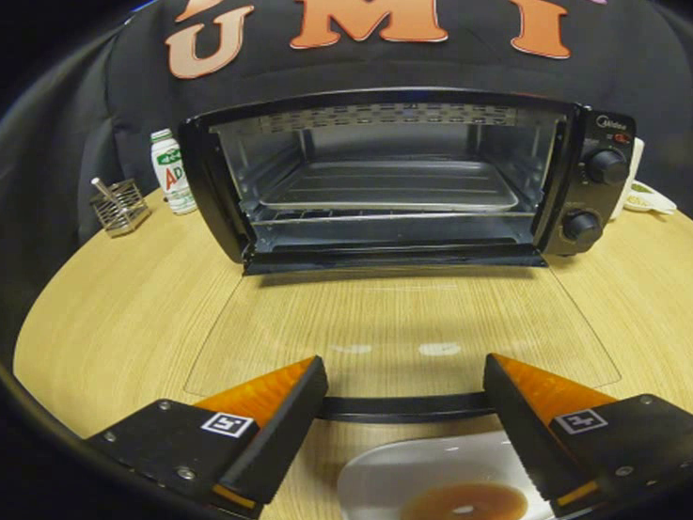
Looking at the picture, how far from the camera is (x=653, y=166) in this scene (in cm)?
54.7

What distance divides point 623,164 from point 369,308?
0.839ft

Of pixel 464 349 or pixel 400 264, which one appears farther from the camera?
pixel 400 264

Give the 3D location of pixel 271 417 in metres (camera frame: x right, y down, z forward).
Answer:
(-0.030, 0.064, 0.095)

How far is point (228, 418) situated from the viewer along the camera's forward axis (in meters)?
0.083

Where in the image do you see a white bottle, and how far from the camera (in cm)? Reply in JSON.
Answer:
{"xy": [172, 170], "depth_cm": 46.1}

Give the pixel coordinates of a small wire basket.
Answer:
(119,206)

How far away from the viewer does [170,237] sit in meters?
0.457

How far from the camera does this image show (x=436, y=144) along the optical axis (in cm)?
39.3

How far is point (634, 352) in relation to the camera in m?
0.159

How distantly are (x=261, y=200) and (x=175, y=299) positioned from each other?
0.539 ft

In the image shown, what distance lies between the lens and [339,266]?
285mm

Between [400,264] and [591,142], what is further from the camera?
[400,264]

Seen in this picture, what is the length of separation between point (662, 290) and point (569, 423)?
315 mm

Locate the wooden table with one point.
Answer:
(105, 322)

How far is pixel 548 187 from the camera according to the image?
19.8 cm

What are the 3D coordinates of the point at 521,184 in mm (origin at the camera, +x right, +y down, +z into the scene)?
(162, -83, 248)

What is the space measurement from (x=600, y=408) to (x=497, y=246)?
217 millimetres

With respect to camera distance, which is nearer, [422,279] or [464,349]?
[464,349]

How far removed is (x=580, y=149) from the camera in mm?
164
